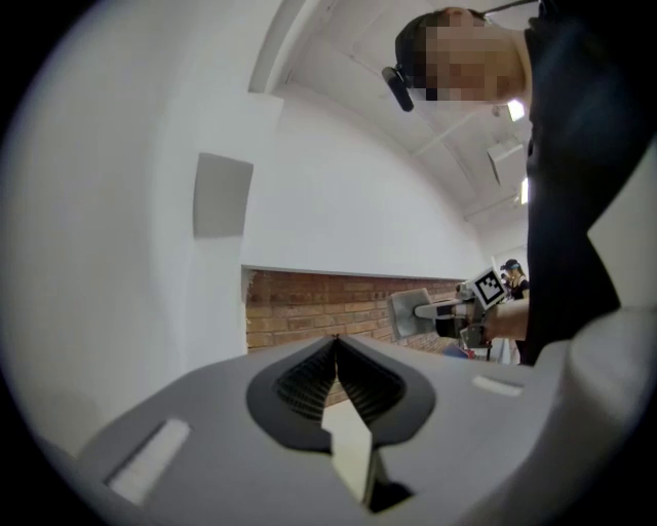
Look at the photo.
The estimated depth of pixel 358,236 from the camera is 29.8 inches.
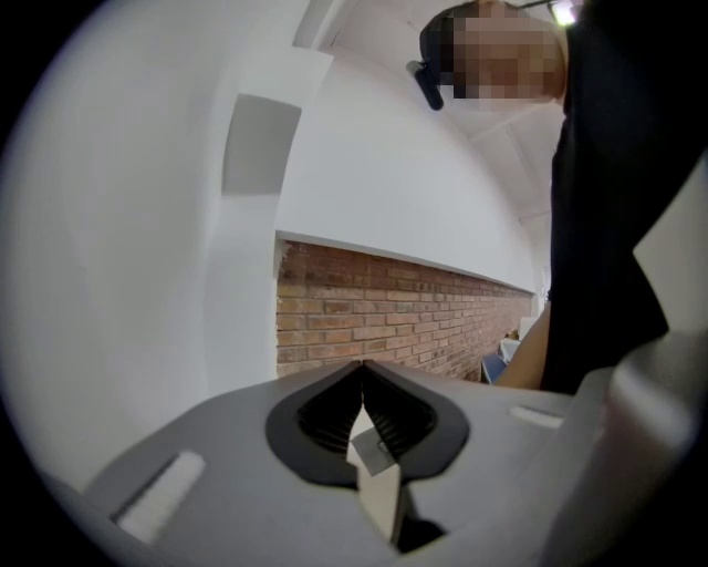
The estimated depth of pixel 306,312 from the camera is 23.3 inches.
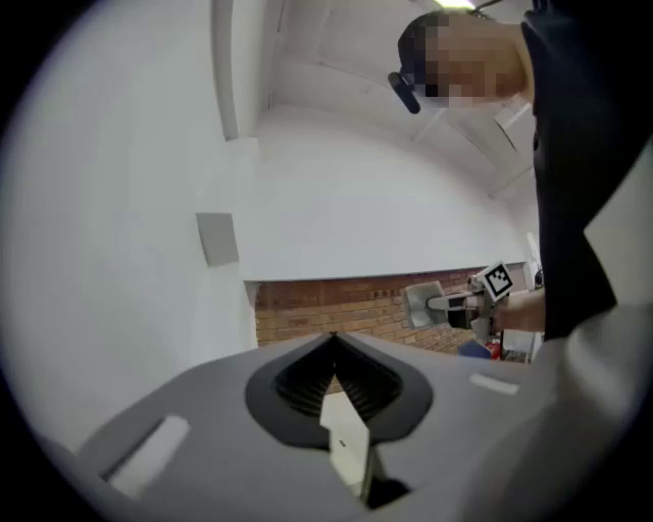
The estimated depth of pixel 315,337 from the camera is 3.9 inches.
